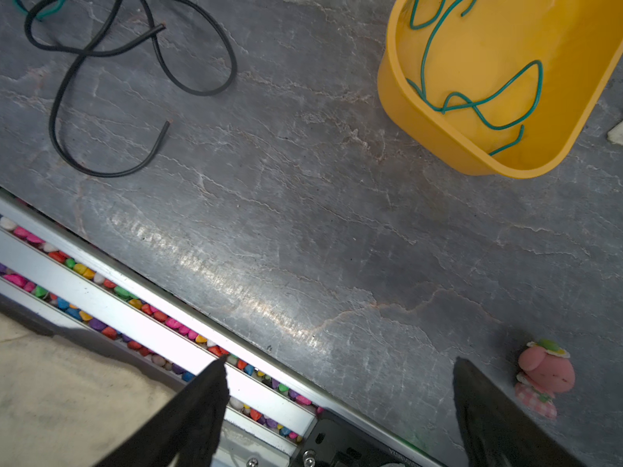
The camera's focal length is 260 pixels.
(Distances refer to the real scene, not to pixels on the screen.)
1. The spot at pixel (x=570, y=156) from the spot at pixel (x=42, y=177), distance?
0.479 meters.
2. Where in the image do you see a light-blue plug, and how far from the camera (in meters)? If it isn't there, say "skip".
skip
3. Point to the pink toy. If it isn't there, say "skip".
(x=544, y=376)
